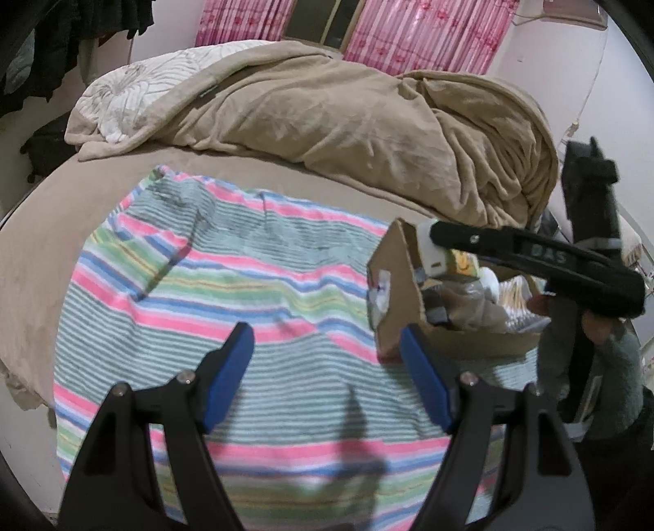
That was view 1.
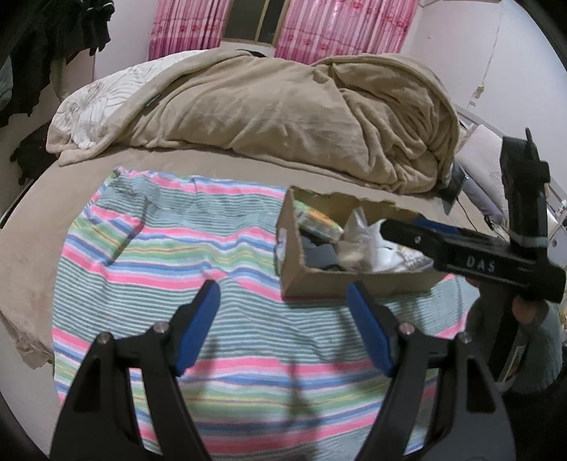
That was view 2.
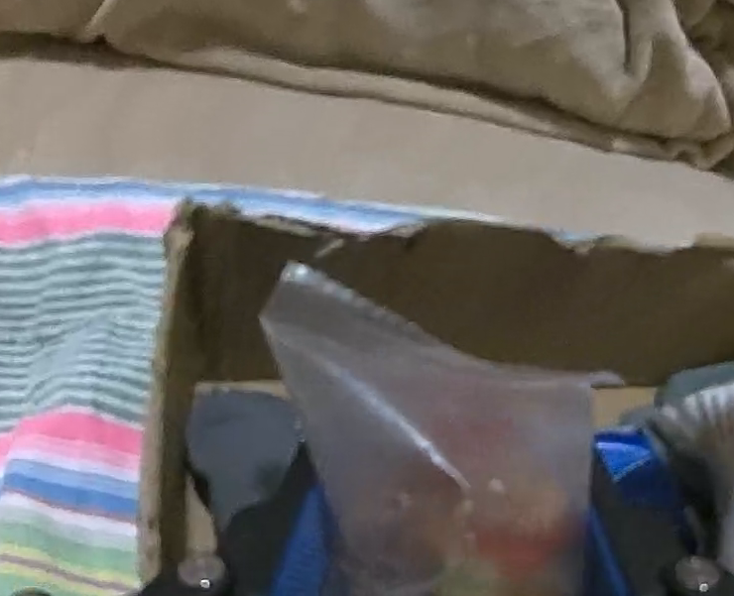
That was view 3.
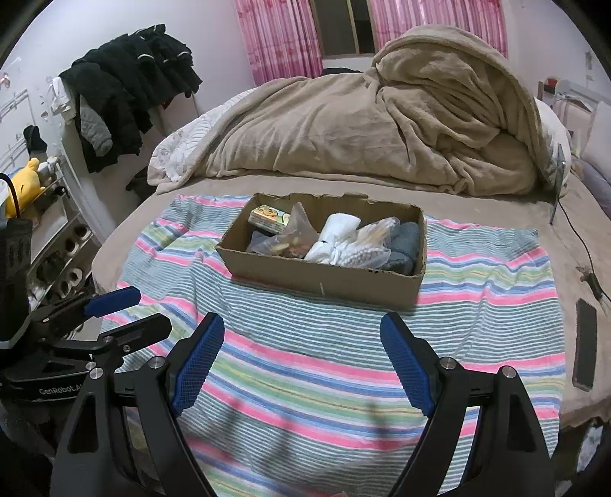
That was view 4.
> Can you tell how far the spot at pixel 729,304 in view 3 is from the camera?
18.8 centimeters
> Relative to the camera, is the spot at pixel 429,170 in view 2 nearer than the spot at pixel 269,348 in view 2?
no
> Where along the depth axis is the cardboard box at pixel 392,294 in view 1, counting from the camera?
21.2 centimeters
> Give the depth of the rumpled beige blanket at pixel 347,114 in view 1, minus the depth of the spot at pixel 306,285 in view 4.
10.2 centimeters
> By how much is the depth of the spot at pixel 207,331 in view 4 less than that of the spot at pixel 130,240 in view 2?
13.5 centimeters
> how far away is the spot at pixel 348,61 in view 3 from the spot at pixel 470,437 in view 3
31.4 centimeters
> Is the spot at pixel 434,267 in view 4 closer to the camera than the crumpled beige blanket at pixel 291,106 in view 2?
yes
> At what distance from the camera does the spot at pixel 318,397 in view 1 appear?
14.7 centimeters
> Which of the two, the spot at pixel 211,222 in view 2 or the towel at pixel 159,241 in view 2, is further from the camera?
the spot at pixel 211,222 in view 2
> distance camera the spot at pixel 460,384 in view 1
7.1 centimeters
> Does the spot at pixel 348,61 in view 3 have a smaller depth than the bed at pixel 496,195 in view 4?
yes
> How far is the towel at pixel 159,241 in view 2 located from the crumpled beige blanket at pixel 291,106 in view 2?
38.9 centimeters
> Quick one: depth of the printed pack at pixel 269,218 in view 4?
34.0 centimeters
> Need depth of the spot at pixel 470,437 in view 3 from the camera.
9.1 centimeters
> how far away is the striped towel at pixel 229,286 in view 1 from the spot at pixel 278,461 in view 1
15.0 centimeters
